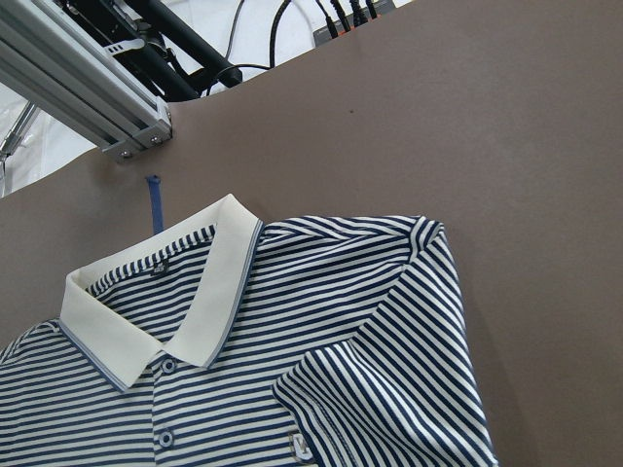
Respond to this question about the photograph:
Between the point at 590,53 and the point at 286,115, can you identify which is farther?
the point at 286,115

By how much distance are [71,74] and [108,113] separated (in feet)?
0.14

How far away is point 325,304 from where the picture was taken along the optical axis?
309 mm

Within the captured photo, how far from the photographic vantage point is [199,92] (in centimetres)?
51.7

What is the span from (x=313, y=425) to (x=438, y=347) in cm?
9.2

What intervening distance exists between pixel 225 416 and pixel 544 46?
1.126 feet

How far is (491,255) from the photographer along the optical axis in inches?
11.31

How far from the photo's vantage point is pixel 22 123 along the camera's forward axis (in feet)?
2.03

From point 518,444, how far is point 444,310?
0.08 metres

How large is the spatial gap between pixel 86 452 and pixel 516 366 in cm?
31.0

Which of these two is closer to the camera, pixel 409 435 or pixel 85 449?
pixel 409 435

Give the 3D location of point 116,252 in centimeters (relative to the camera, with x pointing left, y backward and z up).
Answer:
(17.2, -39.5, -1.8)

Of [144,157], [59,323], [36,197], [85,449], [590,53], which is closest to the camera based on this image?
[590,53]

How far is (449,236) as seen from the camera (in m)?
0.30

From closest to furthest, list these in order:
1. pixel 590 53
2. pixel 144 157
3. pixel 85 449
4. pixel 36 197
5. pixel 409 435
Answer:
pixel 409 435, pixel 590 53, pixel 85 449, pixel 144 157, pixel 36 197

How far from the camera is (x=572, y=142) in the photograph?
0.29 m

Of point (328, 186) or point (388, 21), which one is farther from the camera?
point (388, 21)

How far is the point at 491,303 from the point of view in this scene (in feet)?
0.91

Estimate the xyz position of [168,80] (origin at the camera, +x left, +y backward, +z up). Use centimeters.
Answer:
(14.7, -46.0, 15.5)

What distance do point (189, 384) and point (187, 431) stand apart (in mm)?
31

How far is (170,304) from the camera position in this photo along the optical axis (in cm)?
35.3

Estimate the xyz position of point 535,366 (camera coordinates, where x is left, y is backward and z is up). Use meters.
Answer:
(-0.128, -0.258, -0.077)

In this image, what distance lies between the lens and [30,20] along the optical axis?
0.29 metres
